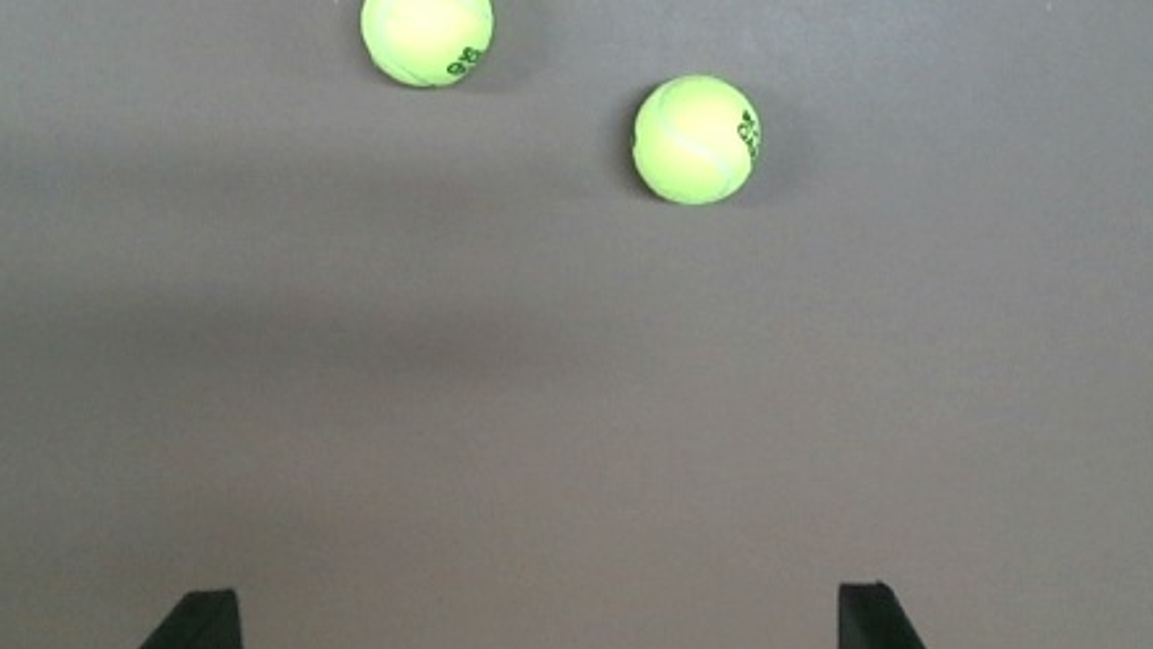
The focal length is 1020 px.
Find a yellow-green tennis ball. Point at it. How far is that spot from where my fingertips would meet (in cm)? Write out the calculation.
Where the fingertips would meet: at (540, 603), depth ≈ 16.4 cm
Yellow-green tennis ball: at (430, 6), depth ≈ 50.1 cm
Forward = object depth - fingertip depth = 50.1 - 16.4 = 33.7 cm
Right of the fingertips ≈ -7.7 cm
Down from the fingertips ≈ -17.2 cm
Straight-line distance = √(forward² + right² + down²) = √(33.7² + (-7.7)² + (-17.2)²) = 38.6 cm
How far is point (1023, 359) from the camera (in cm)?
60.4
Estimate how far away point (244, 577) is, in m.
0.611
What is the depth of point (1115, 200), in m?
0.589
